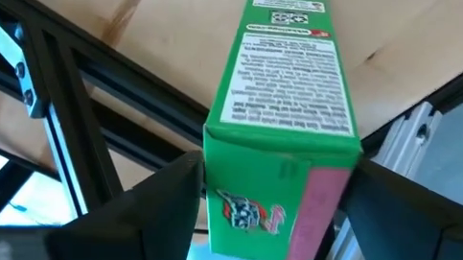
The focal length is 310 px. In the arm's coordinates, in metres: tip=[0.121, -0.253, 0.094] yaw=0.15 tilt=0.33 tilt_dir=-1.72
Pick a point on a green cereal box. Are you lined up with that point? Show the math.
Green cereal box: at (283, 109)
Going straight down, the gripper lands at: (275, 166)
Offset right in the picture ≈ 0.001 m
Offset up in the picture ≈ 0.027 m
Picture right, in the arm's axes = (cos(yaw), sin(yaw)) = (cos(0.15), sin(0.15)) = (0.989, 0.149)
Picture up, in the arm's axes = (-sin(yaw), cos(yaw)) = (-0.149, 0.989)
Move = offset right × picture right + offset up × picture up = 0.001 × (0.989, 0.149) + 0.027 × (-0.149, 0.989) = (-0.003, 0.027) m
New position = tip + move = (0.121, -0.253) + (-0.003, 0.027) = (0.118, -0.226) m
Length of the move = √((-0.003)² + 0.027²) = 0.027 m
Lined up (within 0.02 m)? 0.027 ≥ 0.02, so no
